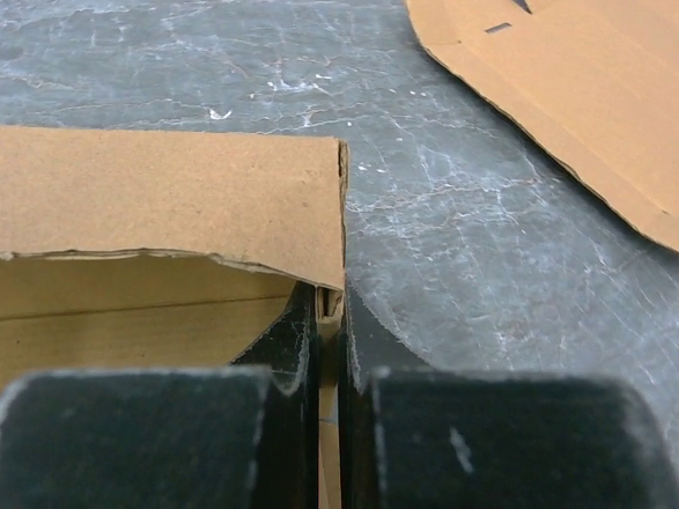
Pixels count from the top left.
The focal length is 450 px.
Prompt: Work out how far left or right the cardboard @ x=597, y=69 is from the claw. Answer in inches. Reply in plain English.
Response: The off-center distance of the cardboard @ x=597, y=69 from the gripper centerline is 8.1 in right.

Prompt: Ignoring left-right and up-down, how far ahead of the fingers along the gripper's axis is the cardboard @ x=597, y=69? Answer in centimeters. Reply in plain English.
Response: Looking down the gripper's axis, the fingertips are behind the cardboard @ x=597, y=69 by 22.8 cm.

